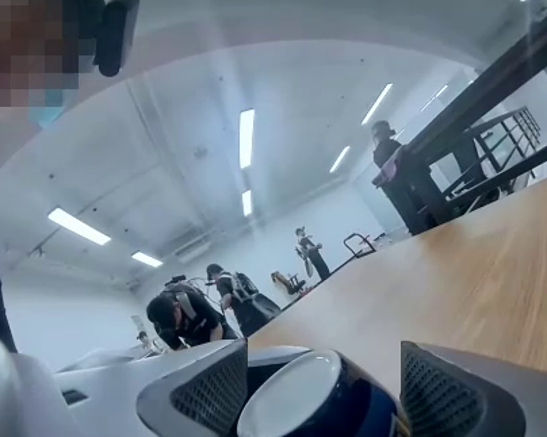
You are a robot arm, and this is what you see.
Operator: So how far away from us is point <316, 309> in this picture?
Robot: 0.6 m.
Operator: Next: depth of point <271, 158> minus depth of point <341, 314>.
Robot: 4.7 m.
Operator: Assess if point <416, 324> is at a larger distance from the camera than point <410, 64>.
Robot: Nope.
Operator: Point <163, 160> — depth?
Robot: 3.3 m.
